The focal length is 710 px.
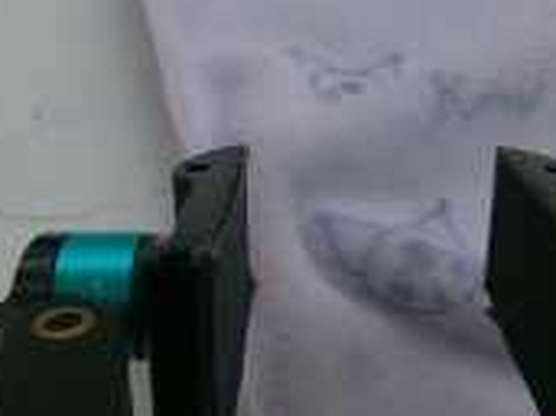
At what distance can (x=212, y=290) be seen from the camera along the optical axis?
2.89 inches

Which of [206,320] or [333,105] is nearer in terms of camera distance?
[206,320]

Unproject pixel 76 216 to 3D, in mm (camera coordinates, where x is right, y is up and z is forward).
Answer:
(-39, -1, 138)

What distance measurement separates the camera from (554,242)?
3.20 inches

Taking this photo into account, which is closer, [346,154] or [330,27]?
[346,154]

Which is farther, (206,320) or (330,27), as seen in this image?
(330,27)

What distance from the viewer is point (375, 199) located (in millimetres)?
136

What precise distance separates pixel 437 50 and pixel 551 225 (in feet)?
0.318

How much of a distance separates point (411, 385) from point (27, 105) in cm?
10.0

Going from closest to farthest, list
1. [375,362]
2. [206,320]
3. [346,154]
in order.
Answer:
[206,320]
[375,362]
[346,154]

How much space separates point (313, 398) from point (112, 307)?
0.040 metres

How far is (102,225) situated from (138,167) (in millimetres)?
15

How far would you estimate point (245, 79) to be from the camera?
15.8 cm

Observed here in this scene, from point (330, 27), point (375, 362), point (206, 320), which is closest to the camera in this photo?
point (206, 320)

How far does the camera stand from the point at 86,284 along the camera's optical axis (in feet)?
0.254

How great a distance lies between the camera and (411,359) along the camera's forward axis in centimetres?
10.7

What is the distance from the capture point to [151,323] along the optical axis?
0.074 meters

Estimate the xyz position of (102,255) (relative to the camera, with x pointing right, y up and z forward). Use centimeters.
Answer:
(-1.9, -0.5, 7.9)

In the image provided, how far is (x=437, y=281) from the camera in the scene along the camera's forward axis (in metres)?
0.114

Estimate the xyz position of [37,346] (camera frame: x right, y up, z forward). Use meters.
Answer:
(-0.022, -0.013, 0.066)

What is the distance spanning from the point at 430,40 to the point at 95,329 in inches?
5.05

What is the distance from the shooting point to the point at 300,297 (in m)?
0.113

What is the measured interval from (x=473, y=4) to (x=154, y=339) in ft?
0.456
